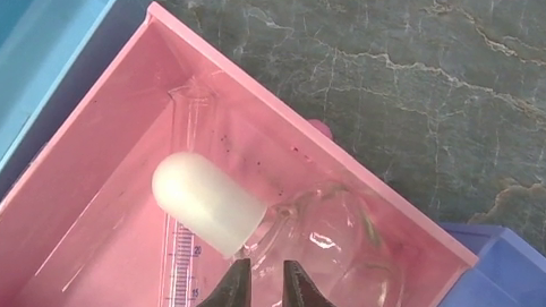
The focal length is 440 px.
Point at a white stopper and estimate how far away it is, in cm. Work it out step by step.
Location: (190, 187)
Edge pixels: (158, 165), (251, 234)
Span in the image = √((251 − 158)² + (234 − 165)²) = 116 px
Actual span ≈ 4.5 cm
Depth = focal length × actual span / span in the image = 440 × 4.5 / 116 = 17.1 cm
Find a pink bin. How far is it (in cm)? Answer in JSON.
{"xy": [60, 271], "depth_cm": 22.7}
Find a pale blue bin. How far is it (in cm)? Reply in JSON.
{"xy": [22, 19], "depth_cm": 22.4}
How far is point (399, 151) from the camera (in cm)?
23.3
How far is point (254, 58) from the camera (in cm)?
23.2
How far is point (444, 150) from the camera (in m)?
0.233
